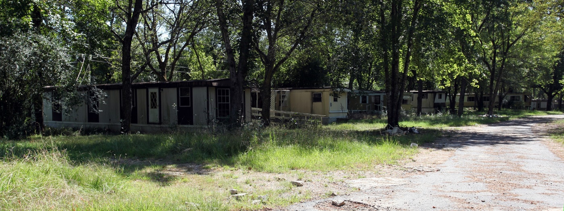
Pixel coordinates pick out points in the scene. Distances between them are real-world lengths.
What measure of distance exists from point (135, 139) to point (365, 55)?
30.7 ft

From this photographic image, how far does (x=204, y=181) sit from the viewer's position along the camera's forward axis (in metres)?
6.51

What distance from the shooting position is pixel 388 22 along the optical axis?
16484 mm

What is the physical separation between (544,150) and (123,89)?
45.5 feet

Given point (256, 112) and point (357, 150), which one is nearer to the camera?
point (357, 150)

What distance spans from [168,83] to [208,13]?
4506mm

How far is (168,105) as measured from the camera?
56.3ft

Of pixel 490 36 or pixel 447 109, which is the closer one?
pixel 490 36

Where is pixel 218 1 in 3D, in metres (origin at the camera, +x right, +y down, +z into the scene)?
(-1.97, -3.23, 12.04)

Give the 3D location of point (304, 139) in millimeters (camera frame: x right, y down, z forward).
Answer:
(572, 860, 9742)

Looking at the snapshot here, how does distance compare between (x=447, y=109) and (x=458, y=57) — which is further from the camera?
(x=447, y=109)

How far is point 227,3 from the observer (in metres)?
12.1

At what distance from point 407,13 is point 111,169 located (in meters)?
13.5

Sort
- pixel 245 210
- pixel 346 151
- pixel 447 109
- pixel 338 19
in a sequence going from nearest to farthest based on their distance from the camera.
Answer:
pixel 245 210
pixel 346 151
pixel 338 19
pixel 447 109

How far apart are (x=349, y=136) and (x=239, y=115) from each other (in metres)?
4.07

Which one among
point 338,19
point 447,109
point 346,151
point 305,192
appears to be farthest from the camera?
point 447,109

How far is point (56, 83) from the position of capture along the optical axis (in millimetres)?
13555

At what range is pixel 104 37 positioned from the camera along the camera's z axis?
1557cm

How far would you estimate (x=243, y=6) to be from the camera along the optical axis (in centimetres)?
1159

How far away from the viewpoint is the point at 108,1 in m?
16.0

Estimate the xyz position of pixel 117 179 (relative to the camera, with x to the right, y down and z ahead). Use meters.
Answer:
(-2.49, 1.12, 5.87)

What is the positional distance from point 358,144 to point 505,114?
3075cm

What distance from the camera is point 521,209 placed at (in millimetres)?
4738
